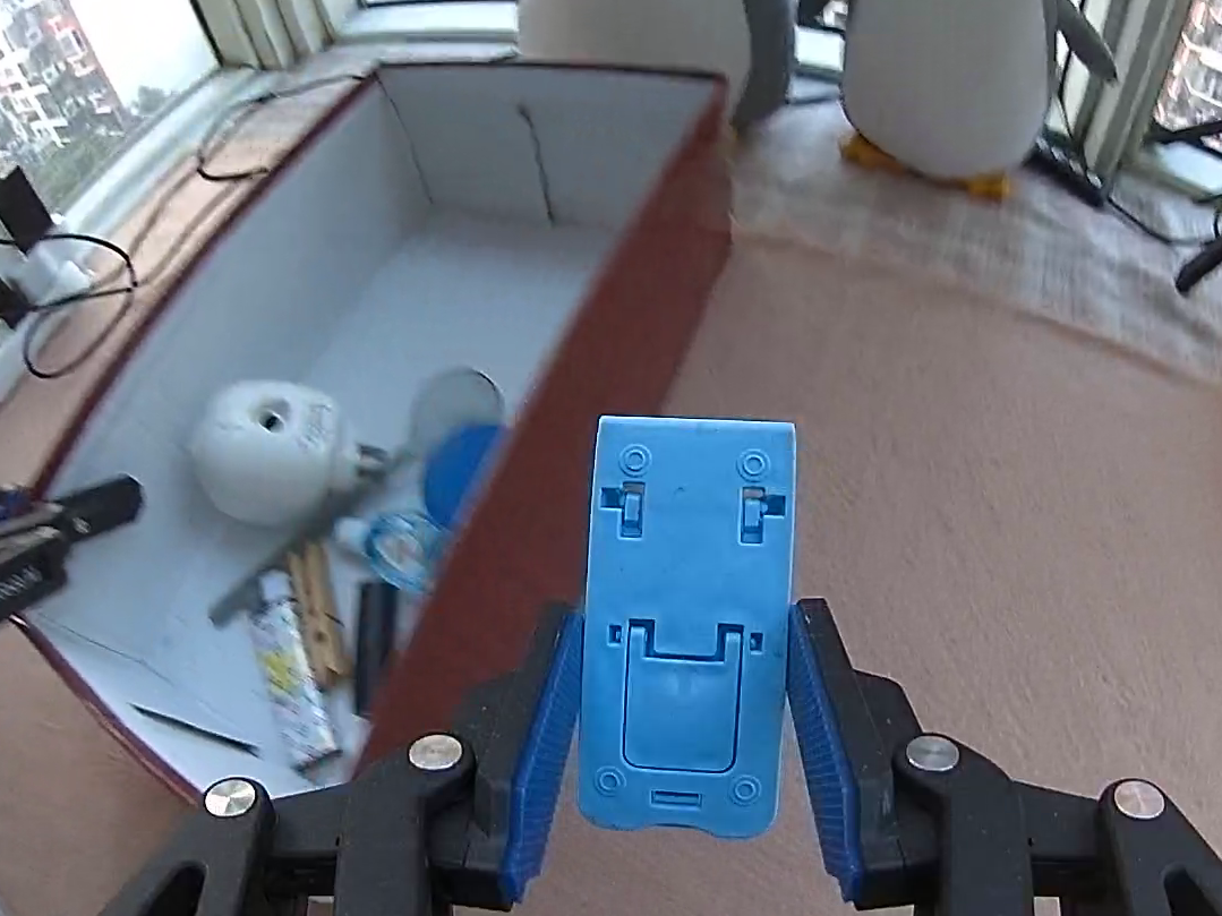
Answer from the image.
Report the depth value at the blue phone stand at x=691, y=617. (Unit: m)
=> Roughly 0.110 m
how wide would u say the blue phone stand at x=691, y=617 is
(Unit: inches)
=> Roughly 1.3 in
